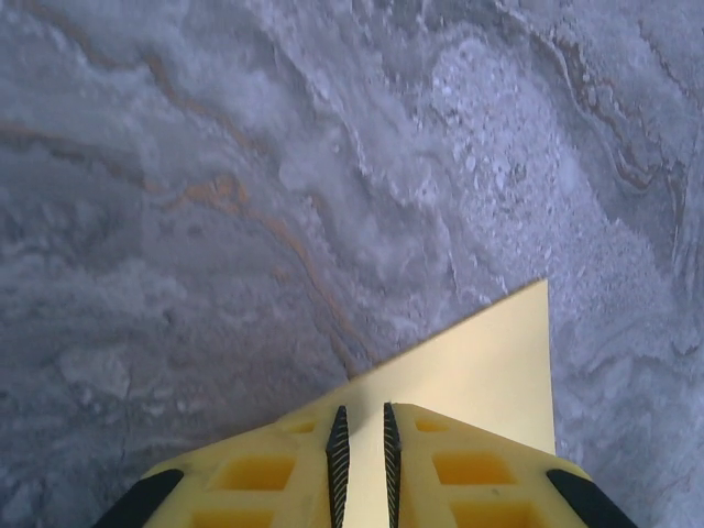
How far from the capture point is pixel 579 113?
0.457 ft

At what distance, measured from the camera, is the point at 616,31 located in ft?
0.48

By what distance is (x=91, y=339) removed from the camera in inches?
2.61

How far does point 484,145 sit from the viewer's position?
0.11 metres

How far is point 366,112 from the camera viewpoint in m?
0.09

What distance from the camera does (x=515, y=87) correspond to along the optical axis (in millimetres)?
119

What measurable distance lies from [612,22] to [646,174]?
0.200ft

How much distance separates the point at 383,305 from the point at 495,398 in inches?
2.16

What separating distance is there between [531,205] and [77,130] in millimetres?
114

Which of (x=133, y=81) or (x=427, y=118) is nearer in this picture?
(x=133, y=81)

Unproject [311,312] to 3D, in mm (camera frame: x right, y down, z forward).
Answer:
(-9, 10, 88)

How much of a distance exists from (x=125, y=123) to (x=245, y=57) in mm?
24

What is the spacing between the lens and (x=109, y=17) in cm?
6.3

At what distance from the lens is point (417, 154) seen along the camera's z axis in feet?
0.33

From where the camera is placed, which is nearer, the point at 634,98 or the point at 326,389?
the point at 326,389

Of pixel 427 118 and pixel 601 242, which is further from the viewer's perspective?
pixel 601 242

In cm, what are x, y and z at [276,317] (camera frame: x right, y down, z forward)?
(-1.6, 1.0, 8.4)

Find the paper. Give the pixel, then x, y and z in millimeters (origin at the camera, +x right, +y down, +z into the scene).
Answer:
(484, 363), at (36, 28, 123)
